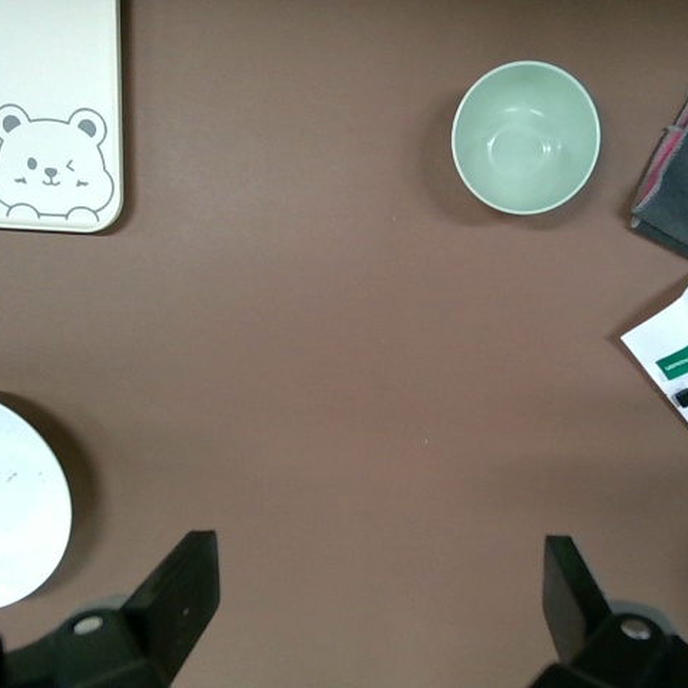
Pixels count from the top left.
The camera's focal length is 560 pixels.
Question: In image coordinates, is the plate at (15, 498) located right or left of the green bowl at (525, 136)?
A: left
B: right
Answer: A

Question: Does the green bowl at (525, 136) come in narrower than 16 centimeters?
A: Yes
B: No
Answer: A

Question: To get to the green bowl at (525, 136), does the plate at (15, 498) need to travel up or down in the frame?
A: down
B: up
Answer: B

